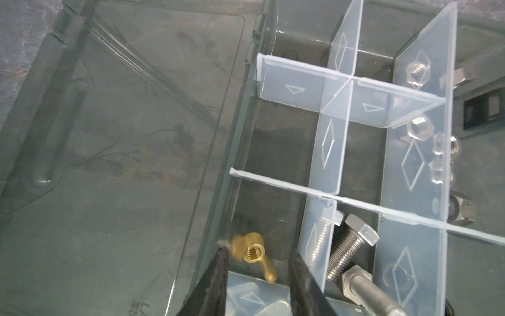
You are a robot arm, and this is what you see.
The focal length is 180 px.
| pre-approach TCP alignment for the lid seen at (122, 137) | left 120 mm / up 30 mm |
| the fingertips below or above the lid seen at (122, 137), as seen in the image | below |
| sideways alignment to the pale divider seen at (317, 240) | right 38 mm |
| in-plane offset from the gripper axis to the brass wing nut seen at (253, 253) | left 3 mm / down 37 mm |
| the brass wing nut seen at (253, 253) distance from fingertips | 46 mm |
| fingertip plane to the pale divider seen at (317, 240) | 14 mm |
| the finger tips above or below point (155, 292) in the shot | above |
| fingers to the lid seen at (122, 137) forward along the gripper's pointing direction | 86 mm |
